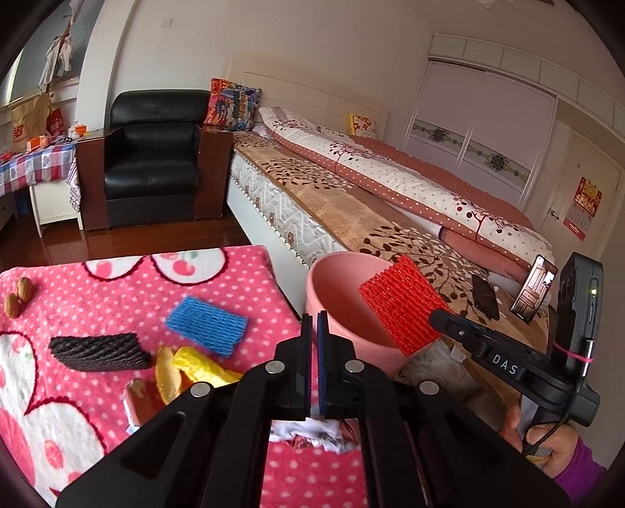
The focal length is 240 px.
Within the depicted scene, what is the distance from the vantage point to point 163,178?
1041 mm

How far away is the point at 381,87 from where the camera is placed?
2.079 metres

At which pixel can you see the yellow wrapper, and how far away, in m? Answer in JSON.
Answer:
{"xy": [195, 367], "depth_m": 0.193}

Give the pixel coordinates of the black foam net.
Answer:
(99, 353)

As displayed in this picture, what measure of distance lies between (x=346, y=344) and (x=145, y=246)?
128.5cm

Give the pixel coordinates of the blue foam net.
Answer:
(206, 324)

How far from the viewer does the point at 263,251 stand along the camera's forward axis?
15.81 inches

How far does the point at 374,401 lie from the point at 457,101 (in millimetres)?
3208

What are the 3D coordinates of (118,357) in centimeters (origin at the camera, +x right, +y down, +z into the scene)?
(-16.3, 8.4, 13.8)

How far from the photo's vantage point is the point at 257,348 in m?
0.261

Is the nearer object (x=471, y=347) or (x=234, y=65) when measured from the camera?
(x=471, y=347)

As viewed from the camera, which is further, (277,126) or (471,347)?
(277,126)

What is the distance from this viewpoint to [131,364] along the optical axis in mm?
153

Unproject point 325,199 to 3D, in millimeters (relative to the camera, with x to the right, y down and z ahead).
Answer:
(35, -172, 706)

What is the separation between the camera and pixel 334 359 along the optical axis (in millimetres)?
87

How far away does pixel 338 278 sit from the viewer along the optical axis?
0.438 m

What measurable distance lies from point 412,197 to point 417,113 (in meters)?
2.702

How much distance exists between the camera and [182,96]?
121.3cm

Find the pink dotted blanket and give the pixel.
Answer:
(97, 410)

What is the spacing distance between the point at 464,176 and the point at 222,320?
284.9 centimetres

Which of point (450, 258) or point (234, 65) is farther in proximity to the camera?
point (234, 65)
